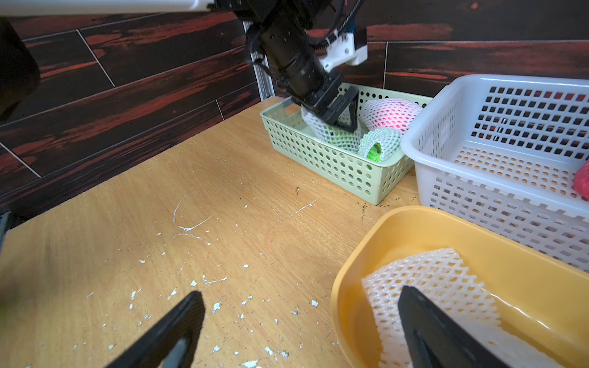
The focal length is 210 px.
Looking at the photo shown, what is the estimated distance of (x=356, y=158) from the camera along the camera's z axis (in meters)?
0.290

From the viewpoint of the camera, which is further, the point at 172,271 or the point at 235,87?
the point at 235,87

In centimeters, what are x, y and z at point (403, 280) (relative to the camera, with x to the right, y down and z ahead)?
(10.2, 8.8, 19.9)

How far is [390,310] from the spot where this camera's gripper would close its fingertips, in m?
0.135

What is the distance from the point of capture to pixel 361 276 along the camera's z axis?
21.2cm

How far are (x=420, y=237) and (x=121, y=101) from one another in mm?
725

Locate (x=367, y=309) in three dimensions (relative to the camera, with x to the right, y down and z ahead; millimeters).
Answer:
(70, 121, 209)

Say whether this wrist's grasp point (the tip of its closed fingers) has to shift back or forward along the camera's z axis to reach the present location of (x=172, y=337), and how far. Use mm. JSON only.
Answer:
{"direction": "back", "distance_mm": 19}

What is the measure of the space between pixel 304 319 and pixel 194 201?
11.39 inches

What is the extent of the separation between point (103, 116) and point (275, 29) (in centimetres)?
54.2

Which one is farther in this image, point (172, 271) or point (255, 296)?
point (172, 271)

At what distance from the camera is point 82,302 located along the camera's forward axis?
11.22 inches

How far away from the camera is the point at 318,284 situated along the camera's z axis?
0.250m

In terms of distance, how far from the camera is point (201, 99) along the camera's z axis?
26.52 inches

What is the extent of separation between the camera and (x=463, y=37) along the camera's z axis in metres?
0.340

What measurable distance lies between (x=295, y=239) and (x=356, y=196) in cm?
12.3

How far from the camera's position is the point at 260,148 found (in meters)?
0.499

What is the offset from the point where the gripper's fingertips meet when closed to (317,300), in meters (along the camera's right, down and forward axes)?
(0.022, 0.076, 0.142)

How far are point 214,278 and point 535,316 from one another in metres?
0.346

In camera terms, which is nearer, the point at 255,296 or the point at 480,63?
the point at 255,296

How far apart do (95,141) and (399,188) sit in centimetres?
72.9

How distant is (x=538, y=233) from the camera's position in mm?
205

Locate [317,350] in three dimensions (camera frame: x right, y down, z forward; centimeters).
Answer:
(1.9, 15.6, 20.4)

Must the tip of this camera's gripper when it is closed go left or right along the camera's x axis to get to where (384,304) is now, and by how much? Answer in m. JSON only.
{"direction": "right", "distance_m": 0.079}

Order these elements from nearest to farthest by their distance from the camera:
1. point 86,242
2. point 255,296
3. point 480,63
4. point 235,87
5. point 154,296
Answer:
point 255,296 < point 154,296 < point 480,63 < point 86,242 < point 235,87

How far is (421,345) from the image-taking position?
0.257 feet

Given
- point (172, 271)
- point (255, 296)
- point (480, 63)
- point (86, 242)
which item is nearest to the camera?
point (255, 296)
